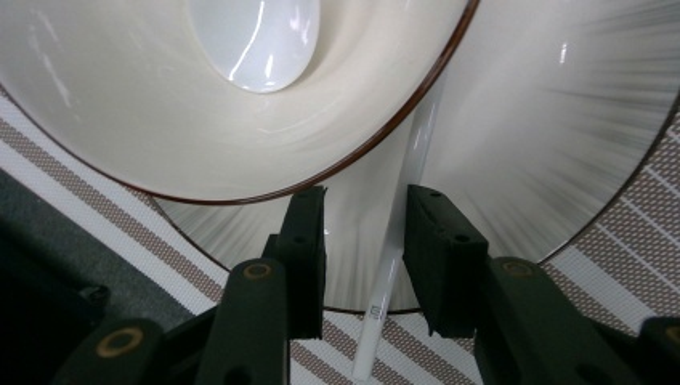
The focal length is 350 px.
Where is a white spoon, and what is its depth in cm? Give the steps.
Pixel: (255, 36)
Endpoints: (202, 46), (315, 46)
Span in the image = 315 − 202 = 113 px
Actual span ≈ 3.8 cm
Depth = focal length × actual span ÷ span in the image = 350 × 3.8 ÷ 113 = 11.8 cm
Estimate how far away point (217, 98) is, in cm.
11.8
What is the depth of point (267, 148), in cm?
10.7
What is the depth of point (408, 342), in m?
0.171
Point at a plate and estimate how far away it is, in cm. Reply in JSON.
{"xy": [563, 84], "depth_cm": 11.7}
